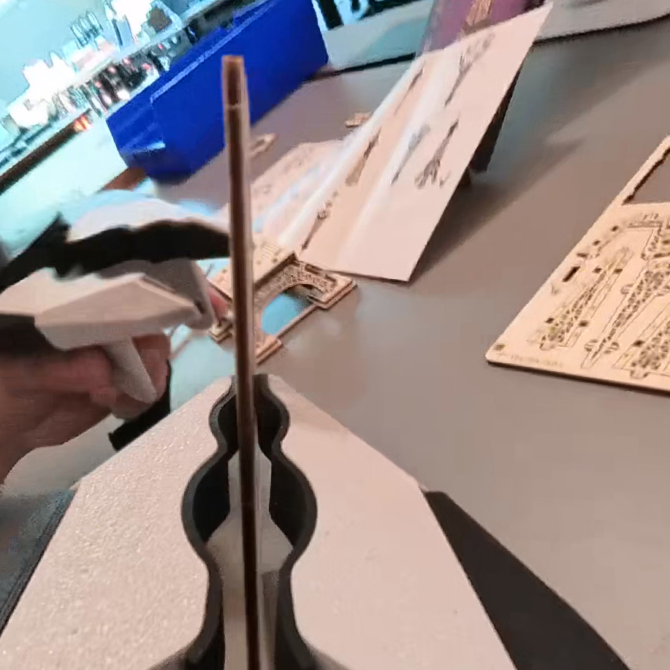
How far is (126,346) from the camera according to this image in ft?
0.713

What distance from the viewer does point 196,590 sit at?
0.231 ft

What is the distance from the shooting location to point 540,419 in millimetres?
232

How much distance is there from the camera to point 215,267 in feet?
1.686

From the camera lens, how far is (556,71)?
490 mm

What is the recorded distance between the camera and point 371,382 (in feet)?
0.966

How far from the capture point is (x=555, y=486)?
20.5cm

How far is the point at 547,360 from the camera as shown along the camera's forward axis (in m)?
0.253
